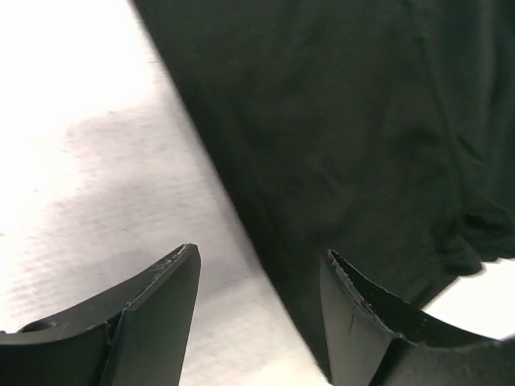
Question: Find: distance between gripper tips and the black cloth seen at (352, 119). Measure in mm. Roughly is fine. Number only.
Answer: 92

